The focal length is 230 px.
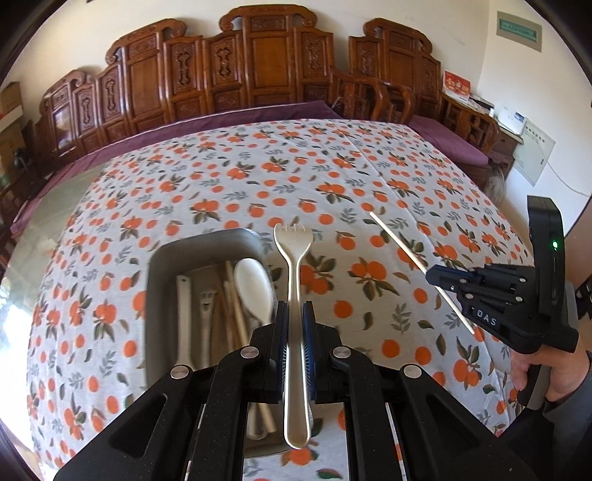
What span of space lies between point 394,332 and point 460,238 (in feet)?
0.727

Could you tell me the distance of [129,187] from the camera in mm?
383

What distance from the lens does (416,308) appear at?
0.234 meters

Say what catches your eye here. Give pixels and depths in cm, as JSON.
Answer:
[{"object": "cream fork", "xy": [294, 296], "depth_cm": 13.0}]

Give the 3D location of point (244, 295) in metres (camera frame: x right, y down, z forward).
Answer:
(-0.052, 0.045, 0.225)

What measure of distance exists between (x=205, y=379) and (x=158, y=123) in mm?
1381

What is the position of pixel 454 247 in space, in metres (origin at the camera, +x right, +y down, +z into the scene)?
(0.248, -0.007, 0.294)

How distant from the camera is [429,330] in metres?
0.215

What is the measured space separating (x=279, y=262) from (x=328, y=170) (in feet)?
0.740

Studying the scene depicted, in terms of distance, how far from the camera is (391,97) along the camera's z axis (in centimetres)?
76.3

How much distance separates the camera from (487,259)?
0.281 meters

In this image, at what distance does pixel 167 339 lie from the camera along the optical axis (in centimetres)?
19.4

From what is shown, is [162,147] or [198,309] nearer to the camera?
[198,309]

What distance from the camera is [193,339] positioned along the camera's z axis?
20.6 centimetres

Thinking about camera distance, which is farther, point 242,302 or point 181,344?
point 242,302

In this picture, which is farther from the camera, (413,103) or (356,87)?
(356,87)

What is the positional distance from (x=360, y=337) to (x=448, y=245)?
0.702 ft

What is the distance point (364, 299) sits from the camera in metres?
0.243
